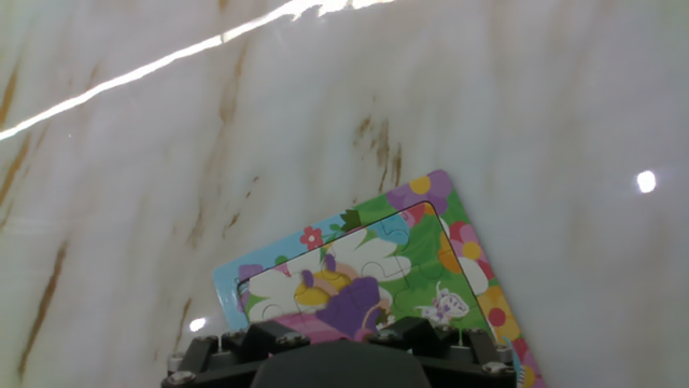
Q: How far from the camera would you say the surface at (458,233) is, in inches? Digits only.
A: 10.2
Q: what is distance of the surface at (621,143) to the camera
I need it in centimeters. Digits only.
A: 25.3
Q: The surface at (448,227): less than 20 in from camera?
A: Yep.
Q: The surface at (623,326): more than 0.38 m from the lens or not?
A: Nope.
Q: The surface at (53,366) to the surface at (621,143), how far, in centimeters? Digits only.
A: 35.5
